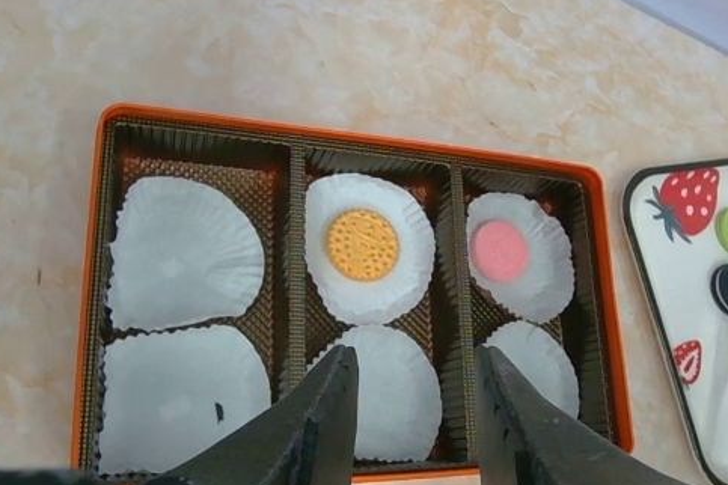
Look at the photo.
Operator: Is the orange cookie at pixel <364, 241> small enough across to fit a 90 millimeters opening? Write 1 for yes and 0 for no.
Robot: 1
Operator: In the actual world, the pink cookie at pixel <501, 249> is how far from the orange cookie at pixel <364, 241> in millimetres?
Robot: About 103 millimeters.
